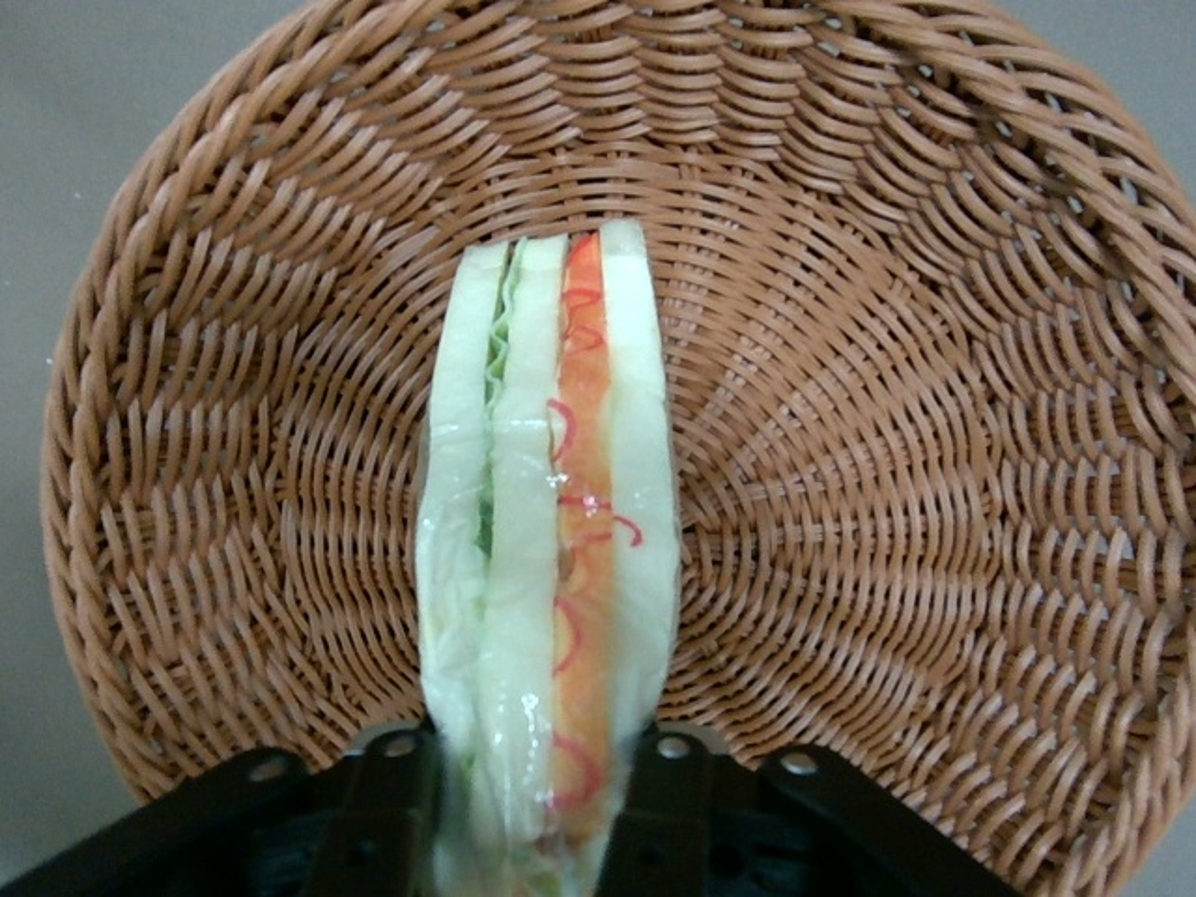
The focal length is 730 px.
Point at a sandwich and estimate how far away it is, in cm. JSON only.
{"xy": [550, 542], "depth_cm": 13.1}
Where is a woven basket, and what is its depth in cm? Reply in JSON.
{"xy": [899, 468], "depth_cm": 20.3}
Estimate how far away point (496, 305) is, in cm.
15.6
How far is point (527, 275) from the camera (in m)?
0.16
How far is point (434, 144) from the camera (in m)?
0.18
